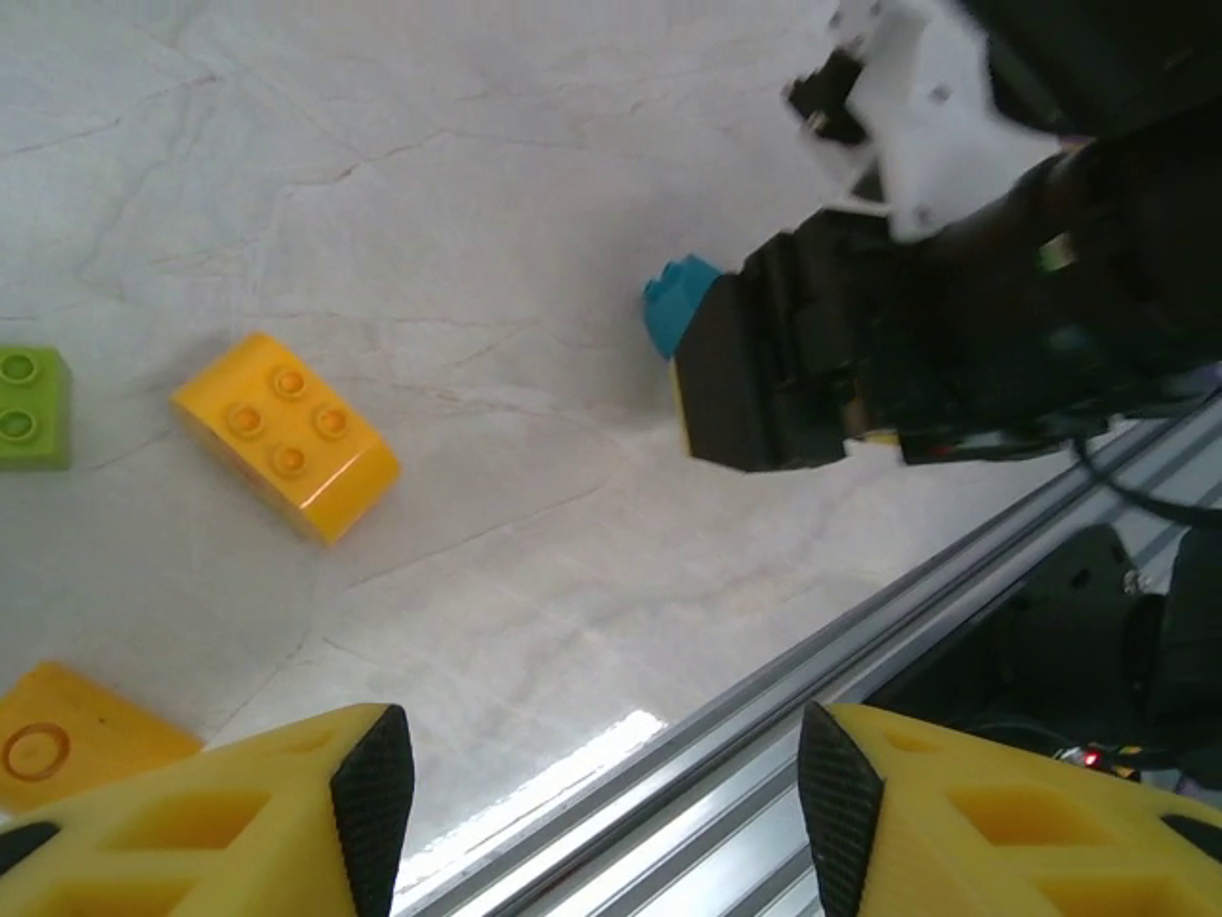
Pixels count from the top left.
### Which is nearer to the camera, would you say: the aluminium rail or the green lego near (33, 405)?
The green lego.

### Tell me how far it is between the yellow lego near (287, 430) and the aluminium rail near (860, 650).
24.5 centimetres.

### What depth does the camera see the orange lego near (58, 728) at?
18.2 centimetres.

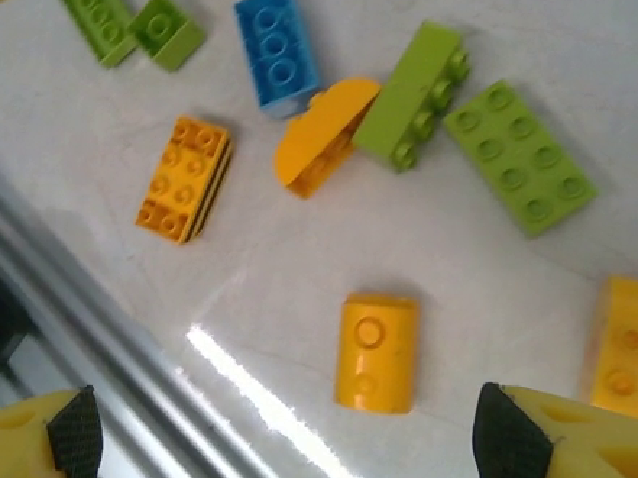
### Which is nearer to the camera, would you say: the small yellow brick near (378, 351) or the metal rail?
The small yellow brick.

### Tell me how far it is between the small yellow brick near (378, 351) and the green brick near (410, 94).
11.0 centimetres.

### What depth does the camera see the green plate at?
23.9 centimetres.

